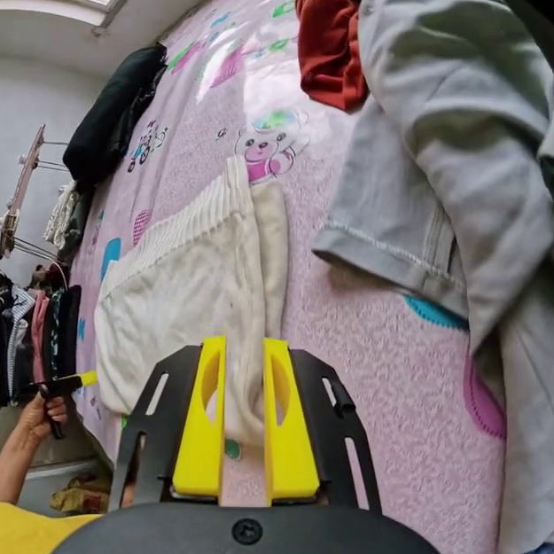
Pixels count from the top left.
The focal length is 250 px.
Point [440, 244]: more than 38 cm from the lens or not? (Y/N)

N

Check whether the distance from the camera to point [417, 525] exceeds 7 cm. (Y/N)

Y

Point [82, 504] farther than point [128, 299] by? Tell me briefly.

Approximately 61.6 cm.

What is the depth value of point [151, 436]? Tell me briefly.

Roughly 5.6 cm.

